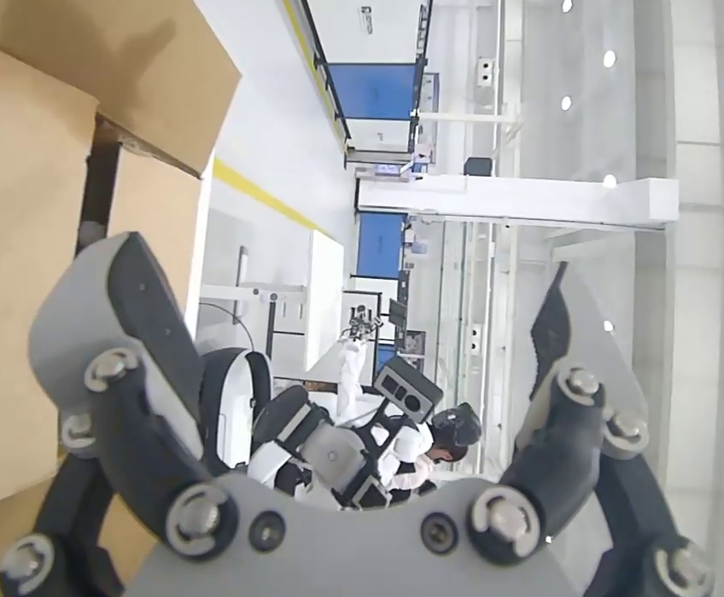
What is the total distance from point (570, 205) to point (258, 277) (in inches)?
176.80

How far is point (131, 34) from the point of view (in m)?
0.24

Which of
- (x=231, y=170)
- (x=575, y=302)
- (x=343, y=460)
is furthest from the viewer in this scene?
(x=231, y=170)

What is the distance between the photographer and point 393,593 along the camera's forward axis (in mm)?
59

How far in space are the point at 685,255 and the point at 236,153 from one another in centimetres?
486.4

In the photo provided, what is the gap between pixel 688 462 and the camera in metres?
4.70

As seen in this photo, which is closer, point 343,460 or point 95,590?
point 95,590

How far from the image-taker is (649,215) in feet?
14.80

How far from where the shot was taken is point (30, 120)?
19.6 cm

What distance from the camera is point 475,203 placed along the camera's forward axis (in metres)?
6.09

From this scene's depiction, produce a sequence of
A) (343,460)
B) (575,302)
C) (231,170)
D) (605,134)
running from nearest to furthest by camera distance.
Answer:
(575,302) < (343,460) < (231,170) < (605,134)

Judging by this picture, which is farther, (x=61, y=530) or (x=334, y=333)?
(x=334, y=333)

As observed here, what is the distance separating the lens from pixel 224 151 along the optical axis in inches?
87.46

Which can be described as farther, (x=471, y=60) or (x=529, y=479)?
(x=471, y=60)

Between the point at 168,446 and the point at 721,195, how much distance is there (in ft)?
19.16

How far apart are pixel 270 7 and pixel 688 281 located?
5058mm

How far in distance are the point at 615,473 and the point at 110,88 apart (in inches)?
12.93

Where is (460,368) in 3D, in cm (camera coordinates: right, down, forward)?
(167.0, 116.1, 713.6)

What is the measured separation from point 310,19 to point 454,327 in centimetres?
534.2

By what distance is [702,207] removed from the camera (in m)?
4.35

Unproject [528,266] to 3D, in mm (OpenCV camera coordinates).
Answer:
(2788, -538, 6852)

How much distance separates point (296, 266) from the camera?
13.032ft

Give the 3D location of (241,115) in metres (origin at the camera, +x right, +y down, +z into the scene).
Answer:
(-0.737, -1.115, 2.349)
